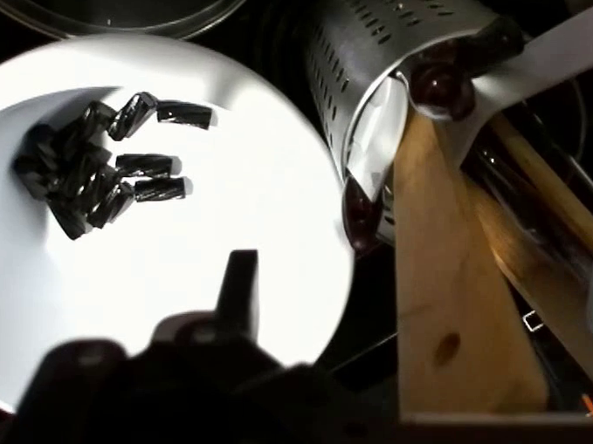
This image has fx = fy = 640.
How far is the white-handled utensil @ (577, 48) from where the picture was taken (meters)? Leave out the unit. 0.228
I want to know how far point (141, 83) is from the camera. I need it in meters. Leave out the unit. 0.331
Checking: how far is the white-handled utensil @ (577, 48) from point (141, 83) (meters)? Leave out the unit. 0.209
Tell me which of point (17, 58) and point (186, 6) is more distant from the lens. point (186, 6)
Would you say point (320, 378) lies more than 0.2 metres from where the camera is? no
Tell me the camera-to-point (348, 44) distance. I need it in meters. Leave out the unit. 0.321
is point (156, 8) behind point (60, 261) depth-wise no
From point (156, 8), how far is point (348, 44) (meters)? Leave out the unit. 0.176
